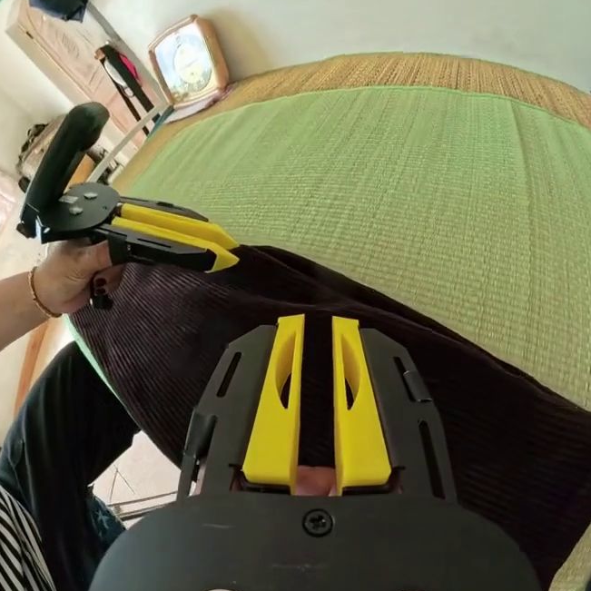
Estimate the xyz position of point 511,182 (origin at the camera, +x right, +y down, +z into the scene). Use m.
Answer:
(0.278, -0.161, 0.243)

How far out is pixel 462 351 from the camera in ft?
0.581

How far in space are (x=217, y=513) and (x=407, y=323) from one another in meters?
0.202

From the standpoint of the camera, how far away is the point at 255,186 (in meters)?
0.412

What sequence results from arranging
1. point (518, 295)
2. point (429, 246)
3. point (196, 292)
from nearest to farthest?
1. point (518, 295)
2. point (429, 246)
3. point (196, 292)

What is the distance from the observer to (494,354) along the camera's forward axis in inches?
6.98

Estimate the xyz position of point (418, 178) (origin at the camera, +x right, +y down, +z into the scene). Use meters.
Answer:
(0.158, -0.160, 0.296)

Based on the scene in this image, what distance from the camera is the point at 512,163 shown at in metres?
0.255

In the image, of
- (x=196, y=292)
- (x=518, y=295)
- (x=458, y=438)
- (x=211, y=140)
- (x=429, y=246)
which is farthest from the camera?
(x=211, y=140)

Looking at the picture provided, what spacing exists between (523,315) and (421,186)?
0.199m

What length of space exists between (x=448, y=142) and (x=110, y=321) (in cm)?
62.9

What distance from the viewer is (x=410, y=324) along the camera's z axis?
8.02 inches

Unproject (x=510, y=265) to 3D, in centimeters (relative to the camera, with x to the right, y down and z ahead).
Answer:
(22.0, -3.9, 20.4)

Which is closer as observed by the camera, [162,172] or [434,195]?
[434,195]

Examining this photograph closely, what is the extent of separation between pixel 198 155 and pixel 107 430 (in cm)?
65.6

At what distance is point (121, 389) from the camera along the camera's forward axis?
0.978 feet

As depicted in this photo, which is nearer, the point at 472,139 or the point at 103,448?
the point at 472,139

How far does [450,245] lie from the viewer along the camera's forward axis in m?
0.240

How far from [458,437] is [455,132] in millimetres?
431

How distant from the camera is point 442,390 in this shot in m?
0.171

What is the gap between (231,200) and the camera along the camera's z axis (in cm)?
42.1

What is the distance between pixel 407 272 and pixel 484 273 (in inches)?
3.22

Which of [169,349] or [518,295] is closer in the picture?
[518,295]
